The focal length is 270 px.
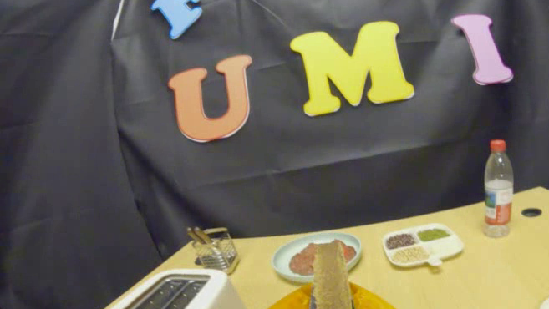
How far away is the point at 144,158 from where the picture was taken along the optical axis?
38.06 inches

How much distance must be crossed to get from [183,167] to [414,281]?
2.780 ft

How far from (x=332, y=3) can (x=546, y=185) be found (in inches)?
43.27

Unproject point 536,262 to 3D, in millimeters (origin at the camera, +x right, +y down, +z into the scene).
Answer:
(430, 216, 250)

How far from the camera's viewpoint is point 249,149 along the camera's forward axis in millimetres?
900

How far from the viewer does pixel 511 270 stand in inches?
10.71

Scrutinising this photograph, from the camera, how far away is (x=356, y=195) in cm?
81.4

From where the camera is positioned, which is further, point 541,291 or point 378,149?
point 378,149

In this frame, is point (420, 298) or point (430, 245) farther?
point (430, 245)

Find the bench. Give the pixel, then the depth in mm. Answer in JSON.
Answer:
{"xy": [518, 260], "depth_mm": 287}

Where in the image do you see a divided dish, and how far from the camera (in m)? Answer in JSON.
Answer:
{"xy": [422, 244], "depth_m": 0.465}

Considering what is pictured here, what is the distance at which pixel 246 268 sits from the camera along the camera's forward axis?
0.594 meters

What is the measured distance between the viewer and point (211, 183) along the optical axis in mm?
940

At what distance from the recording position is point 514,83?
0.608 m

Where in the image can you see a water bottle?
(498,189)

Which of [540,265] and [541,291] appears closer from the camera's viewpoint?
[541,291]

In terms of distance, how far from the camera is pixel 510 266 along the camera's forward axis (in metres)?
0.281

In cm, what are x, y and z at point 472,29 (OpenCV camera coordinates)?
(62.7, -51.3, 62.9)

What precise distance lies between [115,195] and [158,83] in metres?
0.511

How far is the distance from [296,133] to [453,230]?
0.568 metres
